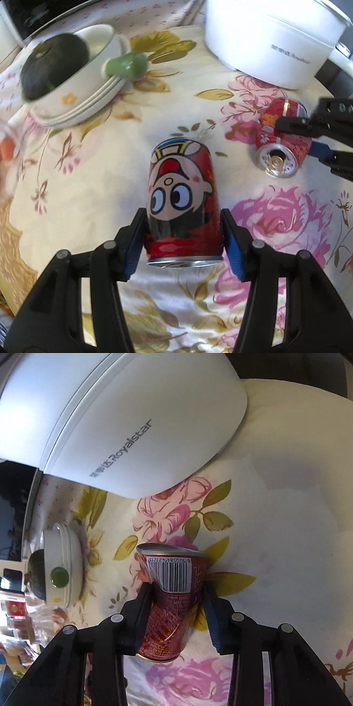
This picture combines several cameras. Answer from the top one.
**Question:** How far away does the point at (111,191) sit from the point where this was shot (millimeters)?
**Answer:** It's about 132 millimeters away.

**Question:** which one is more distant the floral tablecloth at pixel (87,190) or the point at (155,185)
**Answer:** Probably the floral tablecloth at pixel (87,190).

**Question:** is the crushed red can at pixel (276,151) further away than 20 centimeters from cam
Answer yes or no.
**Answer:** no

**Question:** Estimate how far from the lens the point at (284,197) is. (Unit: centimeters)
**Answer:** The depth is 12.7 centimeters.

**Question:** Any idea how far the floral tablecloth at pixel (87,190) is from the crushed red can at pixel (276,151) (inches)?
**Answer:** roughly 6.6 inches

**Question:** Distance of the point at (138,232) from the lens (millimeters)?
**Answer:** 94 millimeters.

